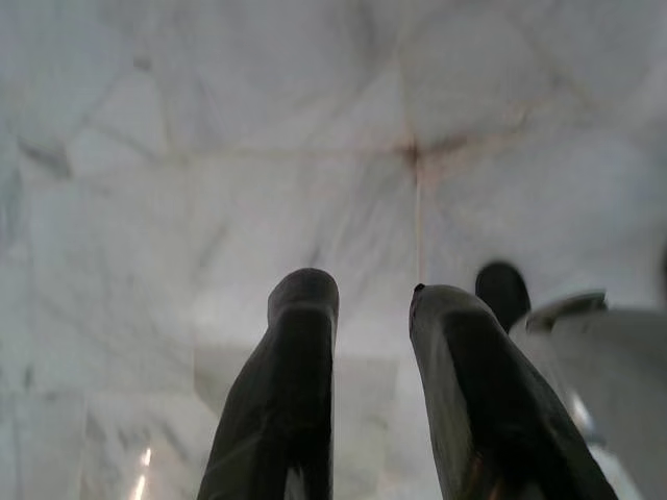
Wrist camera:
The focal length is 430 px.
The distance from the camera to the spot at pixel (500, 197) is 24.7in.
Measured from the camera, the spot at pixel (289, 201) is 27.1in away.
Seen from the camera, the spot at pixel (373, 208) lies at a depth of 26.1in.
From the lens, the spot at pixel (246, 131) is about 27.3in away.
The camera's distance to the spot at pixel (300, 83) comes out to 26.3in.
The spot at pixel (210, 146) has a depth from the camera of 28.1in.
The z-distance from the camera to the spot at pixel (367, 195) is 26.1in.
